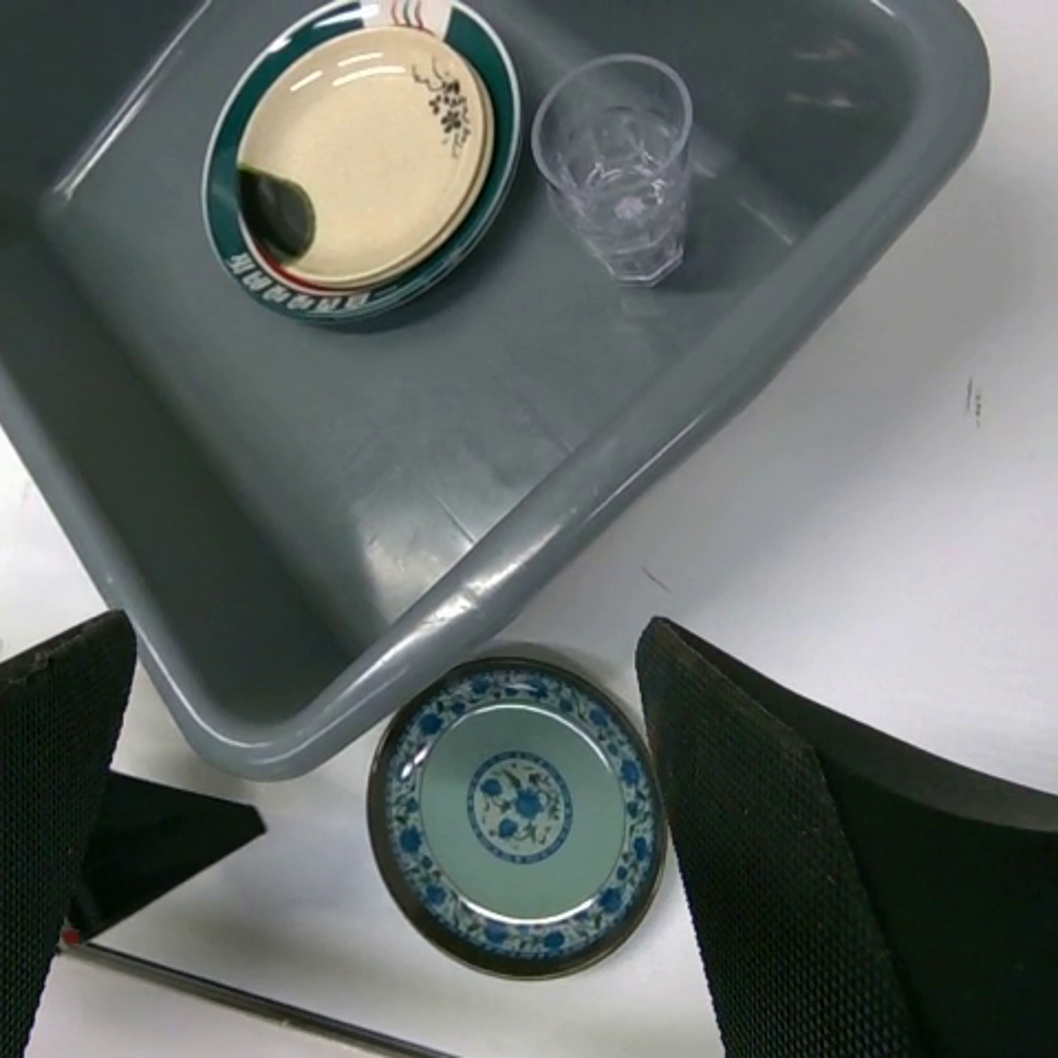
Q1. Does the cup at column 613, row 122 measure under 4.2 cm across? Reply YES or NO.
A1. NO

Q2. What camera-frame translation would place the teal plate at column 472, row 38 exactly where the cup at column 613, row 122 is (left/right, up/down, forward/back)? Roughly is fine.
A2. 5 cm to the right, 10 cm down, 10 cm back

